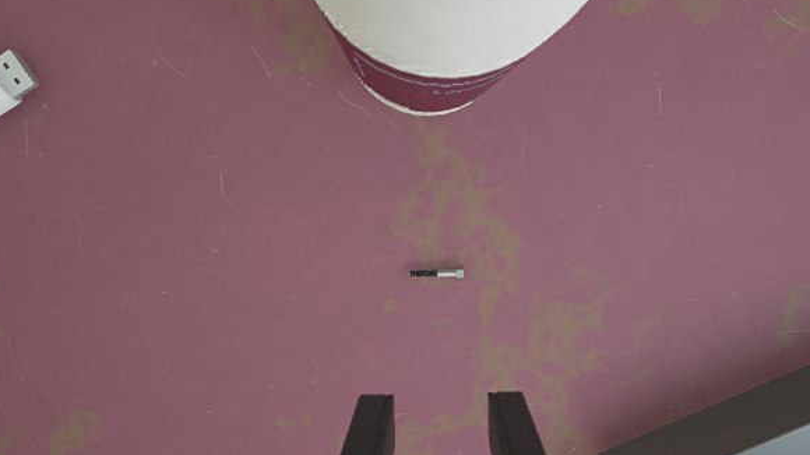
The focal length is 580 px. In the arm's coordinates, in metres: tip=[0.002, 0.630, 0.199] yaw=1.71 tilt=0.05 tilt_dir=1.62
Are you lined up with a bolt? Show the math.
Bolt: at (440, 272)
Going straight down, the gripper lands at: (424, 297)
Error right in the picture ≈ 0.006 m
Error up in the picture ≈ 0.009 m
Picture right, in the arm's axes = (cos(yaw), sin(yaw)) = (cos(1.71), sin(1.71)) = (-0.139, 0.990)
Picture up, in the arm's axes = (-sin(yaw), cos(yaw)) = (-0.990, -0.139)
Move = error right · picture right + error up · picture up = 0.006 · (-0.139, 0.990) + 0.009 · (-0.990, -0.139) = (-0.010, 0.005) m
New position = tip + move = (0.002, 0.630) + (-0.010, 0.005) = (-0.008, 0.635) m
Distance to move = √((-0.010)² + 0.005²) = 0.011 m
Lined up (within 0.02 m)? 0.011 < 0.02, so yes
